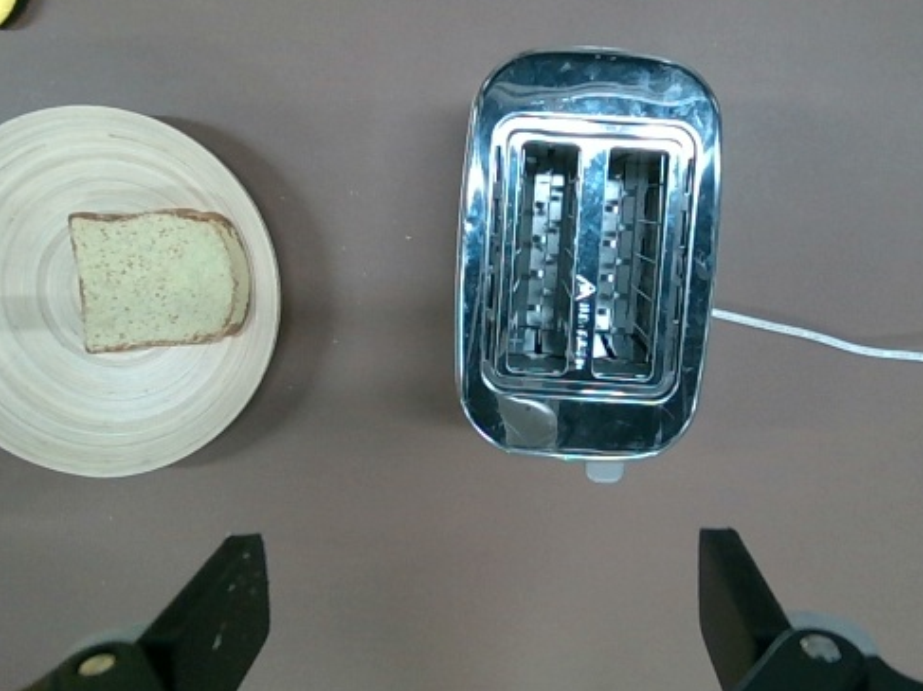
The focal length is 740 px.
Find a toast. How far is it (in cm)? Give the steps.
Pixel: (158, 281)
Endpoints: (80, 284), (250, 268)
Size in pixels = √((250 - 80)² + (284 - 268)²) = 171 px
Actual size ≈ 14.0 cm
Distance = focal length × actual size / size in pixels = 740 × 14.0 / 171 = 60.6 cm
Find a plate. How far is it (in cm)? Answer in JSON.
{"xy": [35, 409], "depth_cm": 61.2}
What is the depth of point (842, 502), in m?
0.64
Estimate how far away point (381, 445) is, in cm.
63.9
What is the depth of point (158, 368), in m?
0.62
